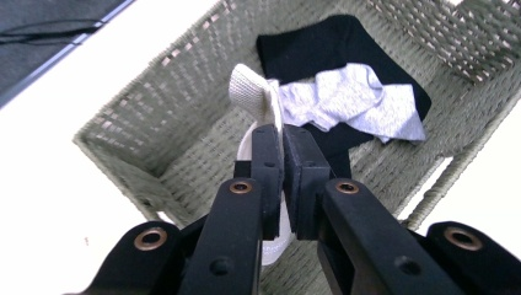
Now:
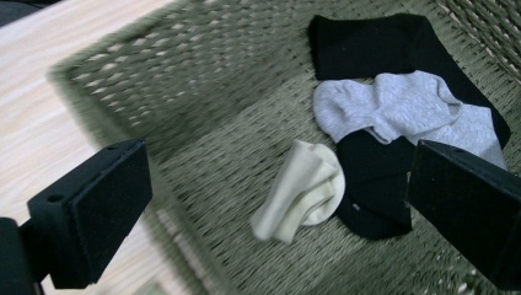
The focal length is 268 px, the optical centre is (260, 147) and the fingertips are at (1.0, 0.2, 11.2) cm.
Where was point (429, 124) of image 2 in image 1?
[357, 110]
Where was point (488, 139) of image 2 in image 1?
[408, 112]
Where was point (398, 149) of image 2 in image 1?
[338, 133]
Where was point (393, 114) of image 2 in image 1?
[329, 107]
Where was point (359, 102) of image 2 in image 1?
[302, 101]
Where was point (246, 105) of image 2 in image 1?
[216, 119]
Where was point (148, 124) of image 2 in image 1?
[145, 149]
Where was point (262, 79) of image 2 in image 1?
[225, 95]
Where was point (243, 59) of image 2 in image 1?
[207, 84]
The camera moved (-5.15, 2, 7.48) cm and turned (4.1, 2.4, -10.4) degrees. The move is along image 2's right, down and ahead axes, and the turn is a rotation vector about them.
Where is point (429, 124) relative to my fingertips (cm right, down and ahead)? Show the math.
In image 1: (357, 110)
Lens distortion: small
Without the rotation = (357, 110) rotated by (-4.1, -2.4, 10.4) degrees = (347, 146)
Disparity in x = 347 − 429 = -82 px
Pixels from centre = 347 − 260 = 87 px
Depth = (focal length × move right − pixels from centre × move ahead) ÷ disparity = (268 × (-5.15) − 87 × 7.48) ÷ (-82) = (-1380.2 − 650.76) ÷ (-82) = -2030.96 ÷ (-82) = 24.8 cm
Right of the camera ≈ 15.8 cm
Down from the camera ≈ -2.2 cm
Offset = (right, down, depth) − fingertips = (15.8, -2.2, 24.8) − (1.0, 0.2, 11.2) = (14.8, -2.4, 13.6) cm
Between the fingers? no
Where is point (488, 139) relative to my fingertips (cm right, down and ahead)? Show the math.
In image 1: (408, 112)
Lens distortion: small
Without the rotation = (408, 112) rotated by (-4.1, -2.4, 10.4) degrees = (395, 157)
Disparity in x = 395 − 488 = -93 px
Pixels from centre = 395 − 260 = 135 px
Depth = (focal length × move right − pixels from centre × move ahead) ÷ disparity = (268 × (-5.15) − 135 × 7.48) ÷ (-93) = (-1380.2 − 1009.8) ÷ (-93) = -2390 ÷ (-93) = 25.7 cm
Right of the camera ≈ 22.1 cm
Down from the camera ≈ -0.8 cm
Offset = (right, down, depth) − fingertips = (22.1, -0.8, 25.7) − (1.0, 0.2, 11.2) = (21.1, -1.0, 14.5) cm
Between the fingers? no
